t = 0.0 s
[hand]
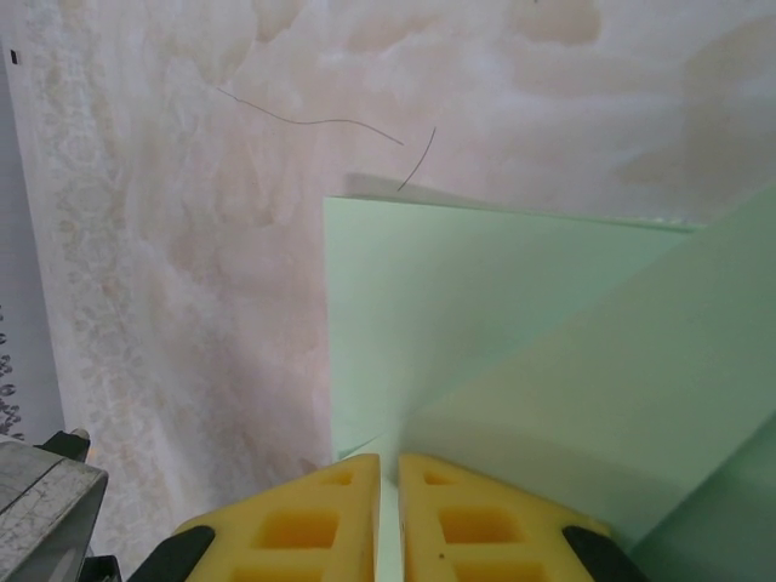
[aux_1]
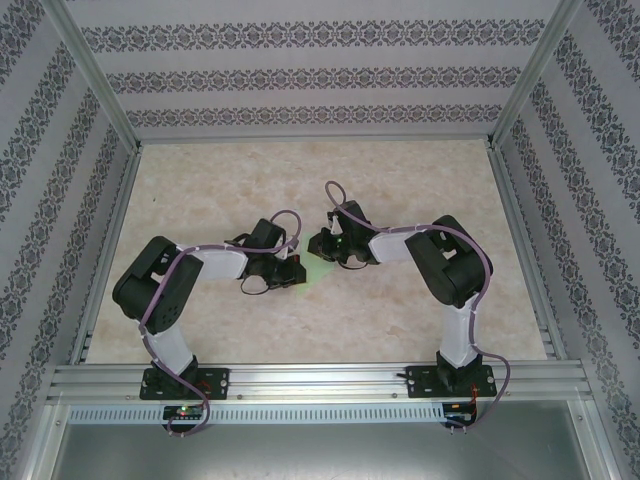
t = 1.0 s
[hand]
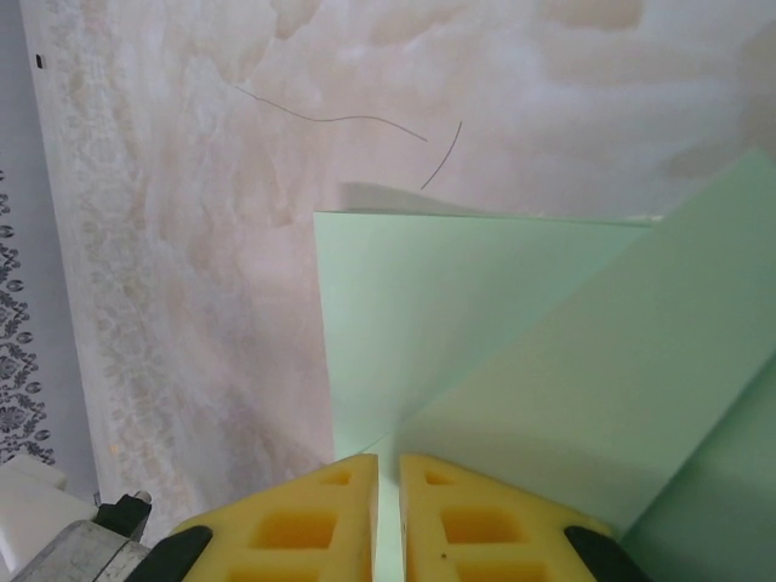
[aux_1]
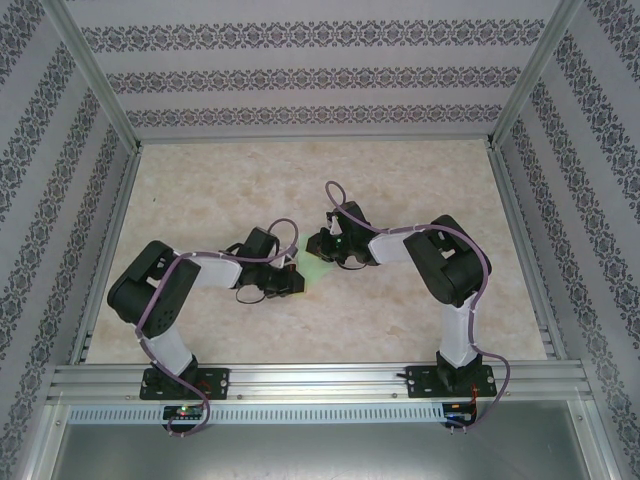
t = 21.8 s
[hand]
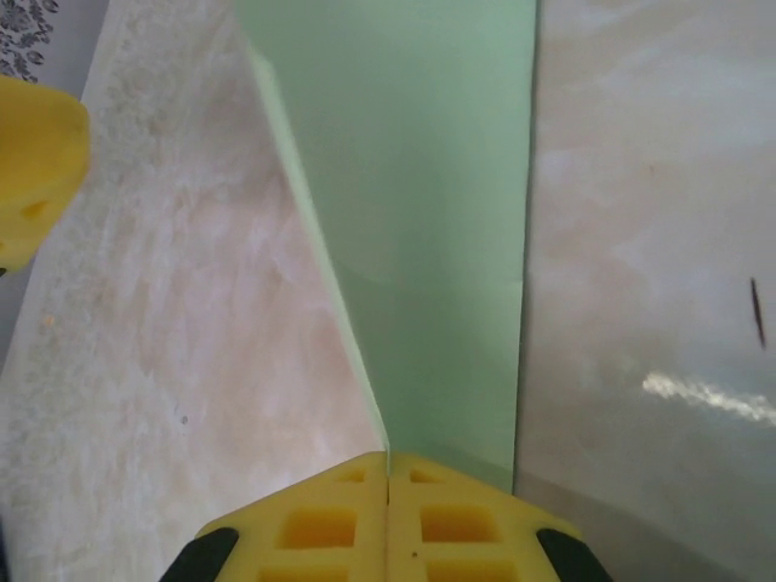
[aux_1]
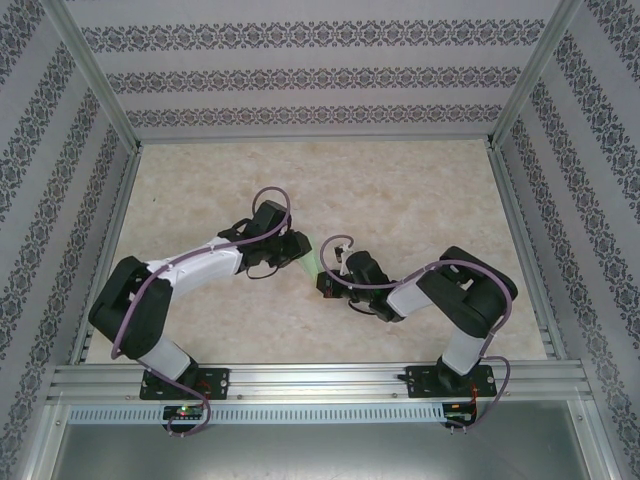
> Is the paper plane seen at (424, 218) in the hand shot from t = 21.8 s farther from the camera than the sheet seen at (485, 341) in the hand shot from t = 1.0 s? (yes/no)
Yes.
